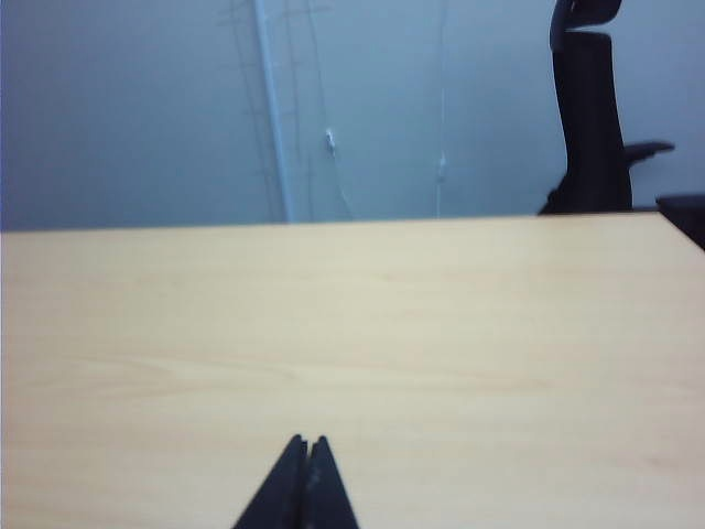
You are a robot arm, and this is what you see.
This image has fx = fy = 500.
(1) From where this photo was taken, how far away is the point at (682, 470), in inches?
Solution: That's 11.8 inches.
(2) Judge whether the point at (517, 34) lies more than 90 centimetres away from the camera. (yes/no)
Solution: yes
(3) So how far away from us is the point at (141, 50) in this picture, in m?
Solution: 1.891 metres.
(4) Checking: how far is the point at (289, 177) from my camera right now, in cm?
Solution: It's 201.9 centimetres away.
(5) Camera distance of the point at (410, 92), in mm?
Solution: 1809 millimetres or so.
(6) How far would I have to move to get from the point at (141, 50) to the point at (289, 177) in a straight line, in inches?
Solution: 28.1 inches
